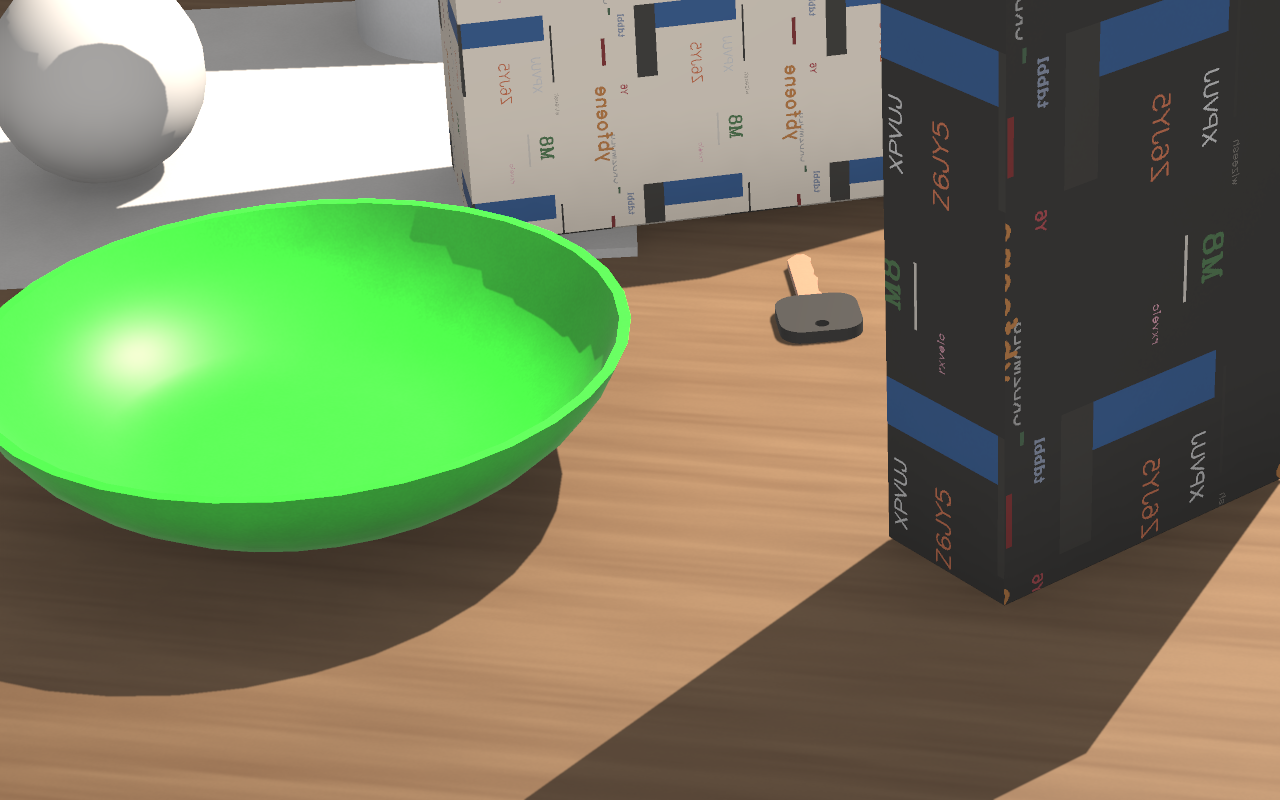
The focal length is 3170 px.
I want to know how far the ball located at 99,84 is from the point at 820,699. No need to be exact.
=> 34 cm.
I want to know how far the point at 894,287 is from the key located at 815,309. No need to be exact.
=> 14 cm.
I want to know how far the point at 453,234 is from the bowl located at 305,370. No need to be exact.
=> 6 cm.
